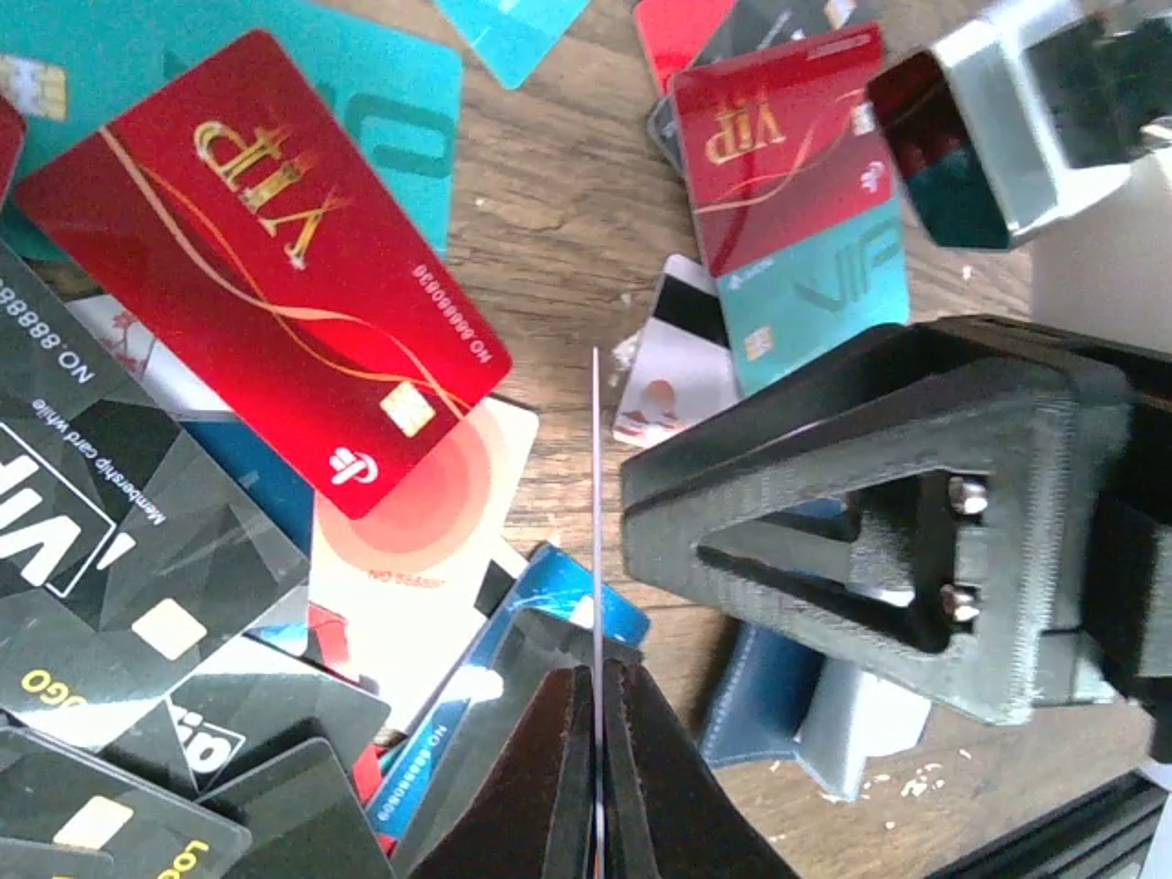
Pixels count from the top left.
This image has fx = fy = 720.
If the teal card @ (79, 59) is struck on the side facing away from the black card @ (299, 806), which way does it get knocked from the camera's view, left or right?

right

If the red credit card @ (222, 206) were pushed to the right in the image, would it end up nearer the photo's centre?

yes

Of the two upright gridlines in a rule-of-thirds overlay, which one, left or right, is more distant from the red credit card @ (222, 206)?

right

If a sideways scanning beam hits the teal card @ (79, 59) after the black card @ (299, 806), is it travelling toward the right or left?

left

